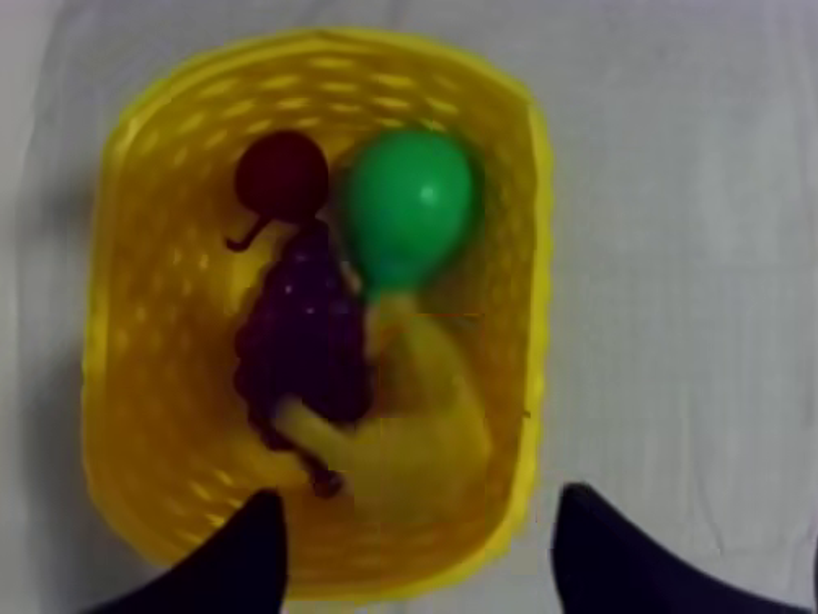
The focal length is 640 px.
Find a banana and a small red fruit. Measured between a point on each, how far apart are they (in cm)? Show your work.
Banana: pixel (423, 443), depth ≈ 28.9 cm
Small red fruit: pixel (283, 170), depth ≈ 30.0 cm
Offset across the image ≈ 14.7 cm
Depth offset = 30.0 - 28.9 = 1.1 cm
Distance = √(offset across the image² + depth offset²) = √(14.7² + 1.1²) = 14.7 cm
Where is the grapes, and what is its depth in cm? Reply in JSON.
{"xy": [302, 335], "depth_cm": 30.3}
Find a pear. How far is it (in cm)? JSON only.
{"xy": [415, 196], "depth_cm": 27.6}
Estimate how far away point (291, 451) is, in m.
0.313
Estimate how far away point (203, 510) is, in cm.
27.0
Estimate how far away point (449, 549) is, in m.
0.241
